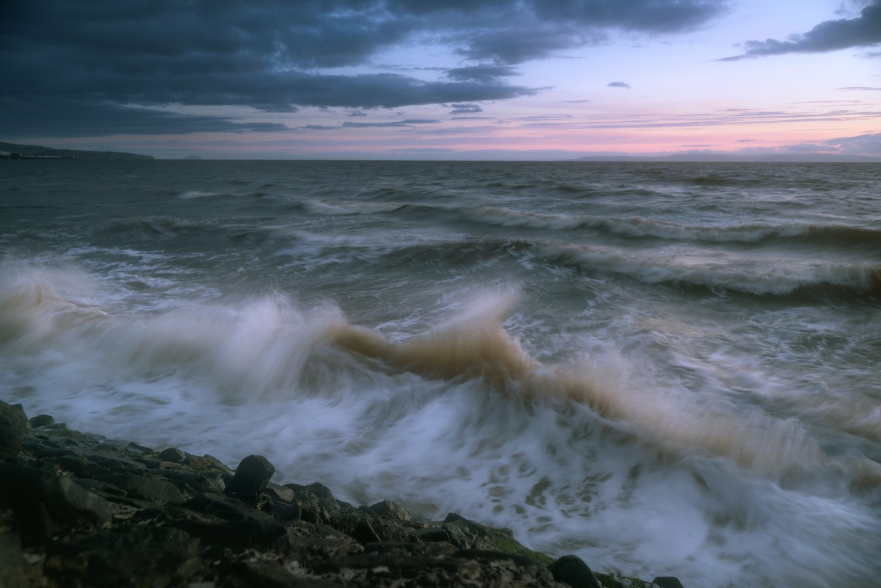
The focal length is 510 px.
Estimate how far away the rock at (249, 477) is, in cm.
268.2
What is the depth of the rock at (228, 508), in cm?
225.0
